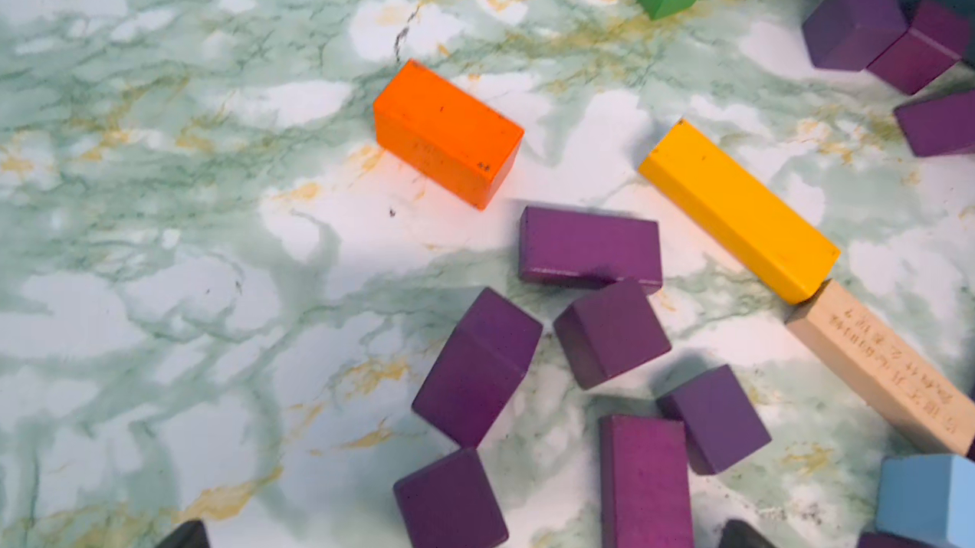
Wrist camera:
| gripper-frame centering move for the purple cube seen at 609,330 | 6 centimeters to the right, 2 centimeters down |
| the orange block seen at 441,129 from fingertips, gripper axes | 0 centimeters to the left, 4 centimeters up, 15 centimeters forward |
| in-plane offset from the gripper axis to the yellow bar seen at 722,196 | 12 centimeters to the right, 0 centimeters up |
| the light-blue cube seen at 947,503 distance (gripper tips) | 20 centimeters |
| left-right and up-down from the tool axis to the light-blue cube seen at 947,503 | 18 centimeters to the right, 7 centimeters down |
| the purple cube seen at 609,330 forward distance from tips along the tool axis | 10 centimeters |
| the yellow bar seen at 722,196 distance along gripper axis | 16 centimeters |
